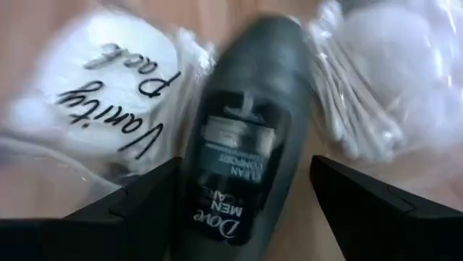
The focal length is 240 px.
how much further forward from the jaw tips to the cotton-swab packet at (383, 87)
I need it in centimetres. Number only.
1.9
how far is the dark grey oval bottle at (242, 109) away from the gripper tips
I need it in centimetres. Number only.
3.8
how far to strafe and how far to raise or lower to aim at the cotton-swab packet at (383, 87)
I need it in centimetres. Number only. Use signs: + is left and up.
-6.5, 3.5
